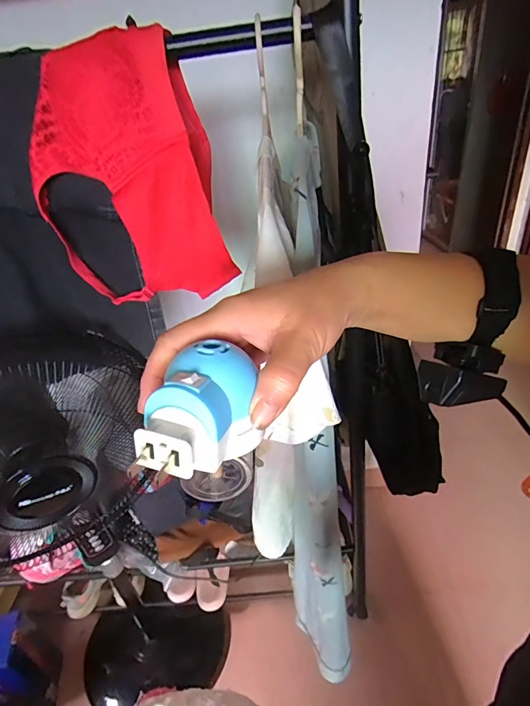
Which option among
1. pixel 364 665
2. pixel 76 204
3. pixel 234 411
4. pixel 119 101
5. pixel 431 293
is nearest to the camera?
pixel 234 411

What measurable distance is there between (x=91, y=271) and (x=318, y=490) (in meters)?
0.439

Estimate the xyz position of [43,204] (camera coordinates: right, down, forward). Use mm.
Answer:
(-281, -189, 504)

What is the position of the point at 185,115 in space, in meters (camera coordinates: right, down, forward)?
(-0.107, -0.321, 0.535)

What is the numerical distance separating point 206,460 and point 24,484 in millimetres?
507

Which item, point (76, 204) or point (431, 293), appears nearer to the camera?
point (431, 293)

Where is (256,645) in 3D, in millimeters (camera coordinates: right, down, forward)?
(-27, 935, 1269)

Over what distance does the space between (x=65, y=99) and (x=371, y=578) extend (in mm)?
1436

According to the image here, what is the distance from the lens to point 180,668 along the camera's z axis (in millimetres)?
1215

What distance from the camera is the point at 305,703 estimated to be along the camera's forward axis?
1011 millimetres

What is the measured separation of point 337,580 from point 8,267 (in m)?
0.678

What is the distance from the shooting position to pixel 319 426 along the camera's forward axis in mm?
464

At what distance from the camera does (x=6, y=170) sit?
50.2 centimetres

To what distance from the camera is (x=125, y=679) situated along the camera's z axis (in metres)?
1.248

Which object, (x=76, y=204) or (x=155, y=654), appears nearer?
(x=76, y=204)

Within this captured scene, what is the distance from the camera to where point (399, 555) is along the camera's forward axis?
133.5cm

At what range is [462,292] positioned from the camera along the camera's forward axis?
269 mm

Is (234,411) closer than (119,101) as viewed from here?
Yes

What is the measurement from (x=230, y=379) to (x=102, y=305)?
0.465 m

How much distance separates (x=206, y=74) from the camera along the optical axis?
798mm

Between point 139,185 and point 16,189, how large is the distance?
16.5 centimetres

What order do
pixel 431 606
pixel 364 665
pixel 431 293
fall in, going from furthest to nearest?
pixel 431 606
pixel 364 665
pixel 431 293

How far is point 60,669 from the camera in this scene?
1139mm
